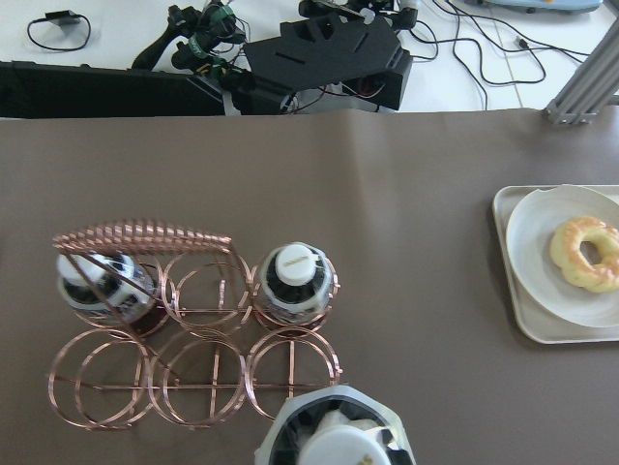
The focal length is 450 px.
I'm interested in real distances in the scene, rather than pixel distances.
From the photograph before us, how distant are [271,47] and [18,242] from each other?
51.1cm

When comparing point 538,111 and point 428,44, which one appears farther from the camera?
point 428,44

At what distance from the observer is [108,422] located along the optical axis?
1.595 ft

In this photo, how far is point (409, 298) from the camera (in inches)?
22.39

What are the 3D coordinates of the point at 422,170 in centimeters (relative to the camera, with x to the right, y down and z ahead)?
(16.2, -9.3, 65.0)

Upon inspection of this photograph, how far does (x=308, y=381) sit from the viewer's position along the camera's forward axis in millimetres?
520

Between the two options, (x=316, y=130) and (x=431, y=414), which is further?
(x=316, y=130)

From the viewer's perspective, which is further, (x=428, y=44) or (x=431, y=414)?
(x=428, y=44)

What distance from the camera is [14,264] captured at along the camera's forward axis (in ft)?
1.80

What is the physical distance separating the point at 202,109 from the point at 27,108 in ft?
0.94

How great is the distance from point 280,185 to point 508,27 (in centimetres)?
70.4

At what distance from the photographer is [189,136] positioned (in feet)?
2.12

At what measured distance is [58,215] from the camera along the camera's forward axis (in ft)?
1.91

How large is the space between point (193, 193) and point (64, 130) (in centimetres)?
21.3

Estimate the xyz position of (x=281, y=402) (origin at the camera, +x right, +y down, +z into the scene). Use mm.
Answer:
(-32, 189, 509)

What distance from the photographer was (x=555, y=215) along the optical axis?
62.2cm

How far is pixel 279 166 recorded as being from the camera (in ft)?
2.09

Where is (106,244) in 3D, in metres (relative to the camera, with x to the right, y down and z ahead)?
(-0.139, 0.006, 0.308)

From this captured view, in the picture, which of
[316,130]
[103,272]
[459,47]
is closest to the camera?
[103,272]

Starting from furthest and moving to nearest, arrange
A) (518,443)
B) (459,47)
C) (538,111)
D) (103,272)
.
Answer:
(459,47) > (538,111) > (518,443) > (103,272)

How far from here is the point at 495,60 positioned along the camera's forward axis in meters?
0.93

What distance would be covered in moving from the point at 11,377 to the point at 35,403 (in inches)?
1.67

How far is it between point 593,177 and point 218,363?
595 millimetres
